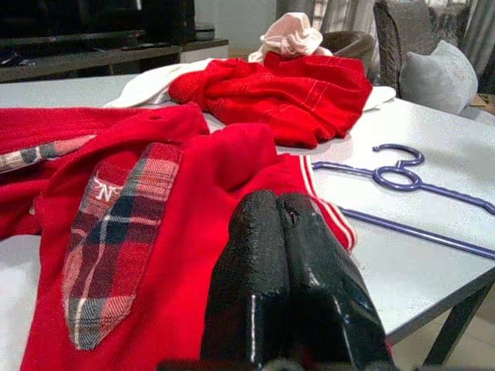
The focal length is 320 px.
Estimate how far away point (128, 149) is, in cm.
20.6
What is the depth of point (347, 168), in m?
0.32
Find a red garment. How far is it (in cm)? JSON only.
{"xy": [310, 98], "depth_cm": 40.0}
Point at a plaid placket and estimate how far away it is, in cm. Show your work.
Position in the image: (116, 227)
Endpoints: (75, 346), (139, 159)
Size in pixels = √((139 − 75)² + (346 − 159)²) = 198 px
Real size ≈ 8.7 cm
Distance from the camera = focal length × real size / size in pixels = 320 × 8.7 / 198 = 14.1 cm
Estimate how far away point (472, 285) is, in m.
0.20
